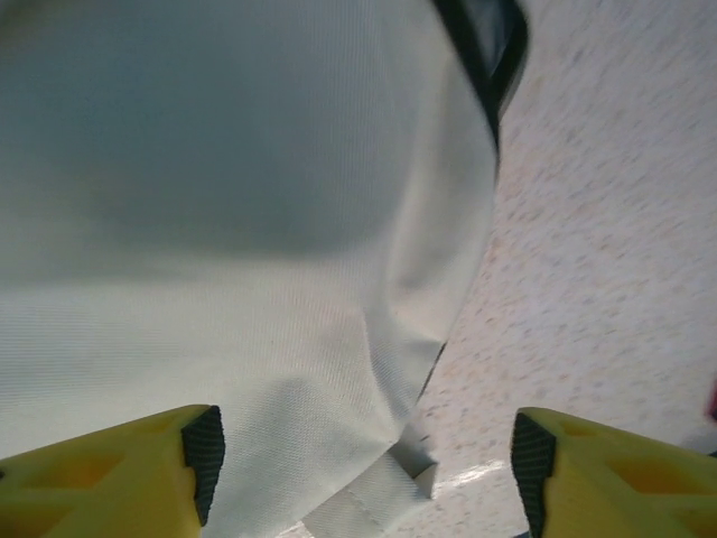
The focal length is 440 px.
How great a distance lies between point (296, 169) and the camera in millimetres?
126

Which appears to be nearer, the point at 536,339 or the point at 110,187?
the point at 110,187

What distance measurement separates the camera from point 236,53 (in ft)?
0.381

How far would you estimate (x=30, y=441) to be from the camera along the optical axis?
134 millimetres

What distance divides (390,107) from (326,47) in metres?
0.026

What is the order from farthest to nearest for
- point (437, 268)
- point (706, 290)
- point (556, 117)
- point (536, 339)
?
point (706, 290) → point (536, 339) → point (556, 117) → point (437, 268)

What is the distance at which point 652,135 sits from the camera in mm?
242

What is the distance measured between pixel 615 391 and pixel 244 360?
0.839ft

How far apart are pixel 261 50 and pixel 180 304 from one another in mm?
75

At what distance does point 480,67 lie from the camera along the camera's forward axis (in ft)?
0.519

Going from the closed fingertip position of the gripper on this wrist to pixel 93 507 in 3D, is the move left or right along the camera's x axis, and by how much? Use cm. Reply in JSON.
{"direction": "left", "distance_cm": 3.6}

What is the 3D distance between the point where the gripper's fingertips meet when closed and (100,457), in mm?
49

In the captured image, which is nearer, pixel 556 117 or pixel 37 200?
pixel 37 200

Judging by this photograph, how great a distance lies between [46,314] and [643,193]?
28.9 centimetres

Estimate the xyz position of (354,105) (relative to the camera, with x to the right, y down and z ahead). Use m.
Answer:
(-0.001, -0.048, 0.129)

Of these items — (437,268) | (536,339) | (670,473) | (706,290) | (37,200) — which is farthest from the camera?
(706,290)

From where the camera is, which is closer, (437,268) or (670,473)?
(670,473)

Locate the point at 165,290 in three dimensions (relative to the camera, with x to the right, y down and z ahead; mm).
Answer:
(-55, 6, 125)

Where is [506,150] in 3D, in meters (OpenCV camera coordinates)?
(0.072, -0.057, 0.211)

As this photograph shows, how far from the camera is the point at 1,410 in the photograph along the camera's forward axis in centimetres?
12.8

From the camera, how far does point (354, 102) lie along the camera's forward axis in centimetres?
12.9

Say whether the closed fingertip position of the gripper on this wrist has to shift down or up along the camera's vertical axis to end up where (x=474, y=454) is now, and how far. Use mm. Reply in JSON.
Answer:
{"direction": "down", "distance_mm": 74}

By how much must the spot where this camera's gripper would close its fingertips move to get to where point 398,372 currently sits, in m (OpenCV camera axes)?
(0.013, 0.004, 0.067)

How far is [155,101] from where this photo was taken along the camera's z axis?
11.4 cm

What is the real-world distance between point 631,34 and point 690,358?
0.222 m

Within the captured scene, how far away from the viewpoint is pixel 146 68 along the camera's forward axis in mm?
113
